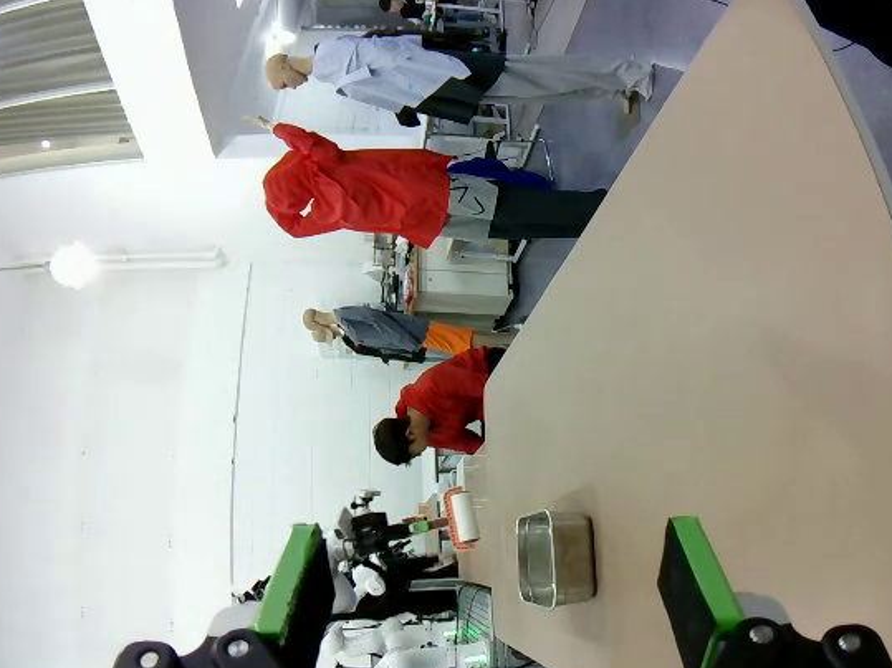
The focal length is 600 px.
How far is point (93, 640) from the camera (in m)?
3.58
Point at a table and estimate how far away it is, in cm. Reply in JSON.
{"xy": [737, 301], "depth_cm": 44.2}
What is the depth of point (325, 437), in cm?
486.5
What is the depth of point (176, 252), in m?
4.80
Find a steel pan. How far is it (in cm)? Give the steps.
Location: (555, 556)
Opposite edges: (553, 509), (558, 605)
Size in pixels = sqrt((558 - 553)^2 + (605 - 509)^2) = 96 px
Real size: about 11.8 cm
Distance = focal length * real size / size in pixels = 600 * 11.8 / 96 = 73.8 cm
